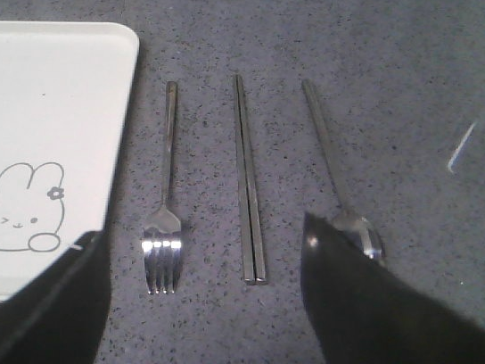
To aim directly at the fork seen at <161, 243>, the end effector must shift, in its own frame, down.
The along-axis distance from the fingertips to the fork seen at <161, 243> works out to 0.143 meters.
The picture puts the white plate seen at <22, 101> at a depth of 0.373 meters.
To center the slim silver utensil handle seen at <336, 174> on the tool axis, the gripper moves 0.094 meters to the right and 0.063 meters down.
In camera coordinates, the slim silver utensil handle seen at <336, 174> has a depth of 0.315 meters.
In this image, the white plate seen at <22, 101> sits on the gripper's left.
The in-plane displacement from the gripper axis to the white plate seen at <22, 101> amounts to 0.154 meters to the left and 0.030 meters down.
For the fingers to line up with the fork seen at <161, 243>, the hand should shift 0.028 meters to the left.
